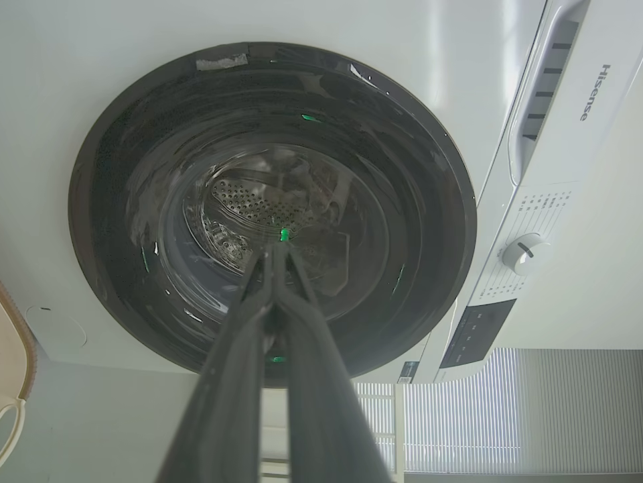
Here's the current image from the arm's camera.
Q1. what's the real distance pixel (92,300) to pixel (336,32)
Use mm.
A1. approximately 514 mm

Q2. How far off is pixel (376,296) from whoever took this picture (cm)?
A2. approximately 48.2 cm

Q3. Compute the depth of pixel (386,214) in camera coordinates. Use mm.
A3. approximately 412 mm

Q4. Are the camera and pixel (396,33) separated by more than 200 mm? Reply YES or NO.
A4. YES

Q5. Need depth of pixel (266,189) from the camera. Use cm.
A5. approximately 45.5 cm

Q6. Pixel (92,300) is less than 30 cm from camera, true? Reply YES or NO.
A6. NO

